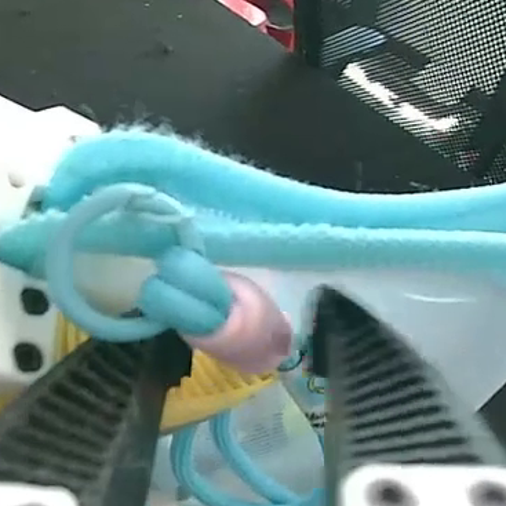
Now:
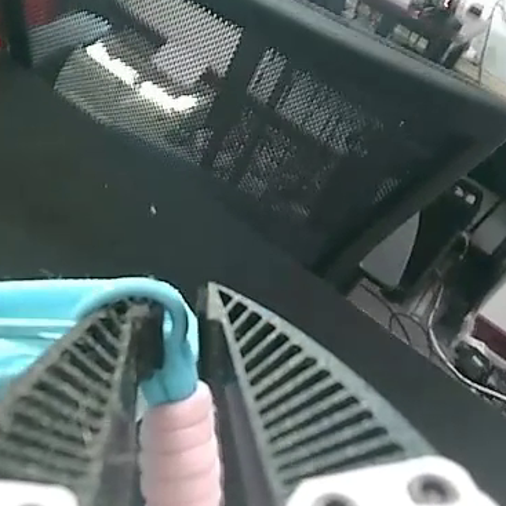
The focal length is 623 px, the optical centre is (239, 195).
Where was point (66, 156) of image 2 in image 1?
[357, 149]
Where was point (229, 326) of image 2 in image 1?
moved
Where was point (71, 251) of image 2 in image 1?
hidden
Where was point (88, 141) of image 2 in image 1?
[377, 137]
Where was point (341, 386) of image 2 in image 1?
on the gripper
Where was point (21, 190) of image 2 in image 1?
[318, 175]
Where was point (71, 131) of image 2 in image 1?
[360, 127]
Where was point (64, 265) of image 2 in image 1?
hidden
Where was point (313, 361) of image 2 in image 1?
on the gripper
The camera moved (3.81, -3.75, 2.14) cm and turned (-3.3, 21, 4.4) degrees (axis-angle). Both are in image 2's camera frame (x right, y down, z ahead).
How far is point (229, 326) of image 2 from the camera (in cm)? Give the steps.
Match in image 1: it moved, so can't triangulate
Depth by eye ≈ 11.7 cm
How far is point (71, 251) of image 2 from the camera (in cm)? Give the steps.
Match in image 1: hidden, so can't triangulate
Depth by eye ≈ 41.7 cm
